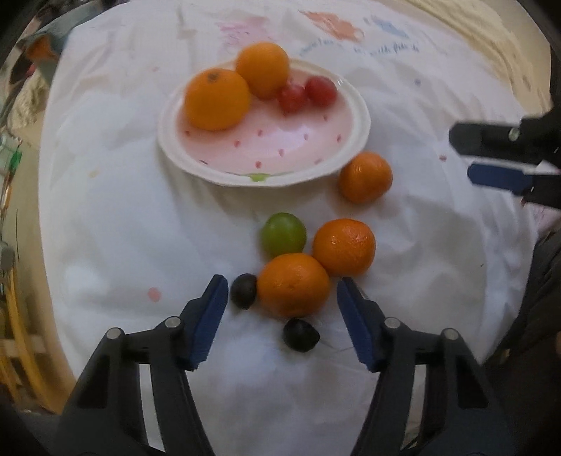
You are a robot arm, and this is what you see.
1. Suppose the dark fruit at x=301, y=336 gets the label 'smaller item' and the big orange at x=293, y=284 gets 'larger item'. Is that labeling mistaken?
No
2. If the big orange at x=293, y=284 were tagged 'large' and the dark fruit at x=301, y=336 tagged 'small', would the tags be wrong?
No
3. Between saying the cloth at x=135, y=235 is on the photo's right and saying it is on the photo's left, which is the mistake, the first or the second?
The first
